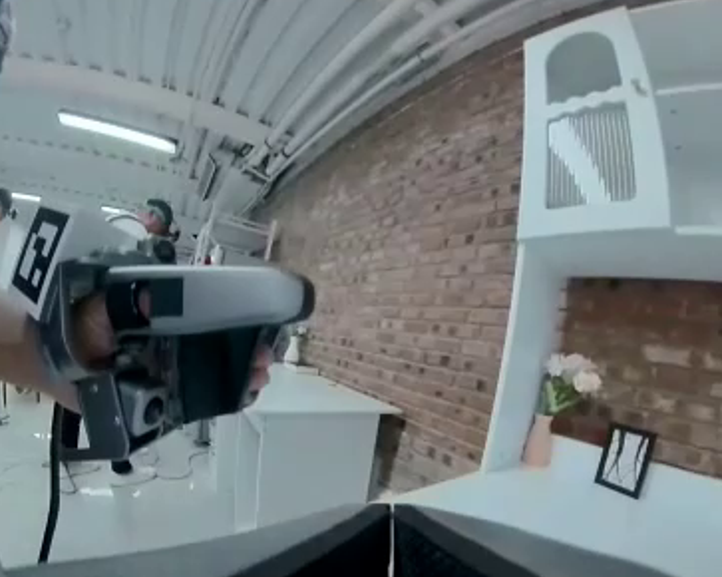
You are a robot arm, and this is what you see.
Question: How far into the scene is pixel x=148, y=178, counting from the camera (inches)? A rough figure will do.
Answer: 178 in

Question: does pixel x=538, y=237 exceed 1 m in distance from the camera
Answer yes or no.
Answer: no

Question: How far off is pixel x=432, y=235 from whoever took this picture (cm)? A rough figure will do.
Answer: 140 cm

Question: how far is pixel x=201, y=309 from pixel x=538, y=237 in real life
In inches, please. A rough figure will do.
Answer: 26 in

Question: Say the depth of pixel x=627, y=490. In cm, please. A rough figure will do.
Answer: 43 cm

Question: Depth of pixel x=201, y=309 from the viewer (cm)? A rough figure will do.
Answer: 14 cm

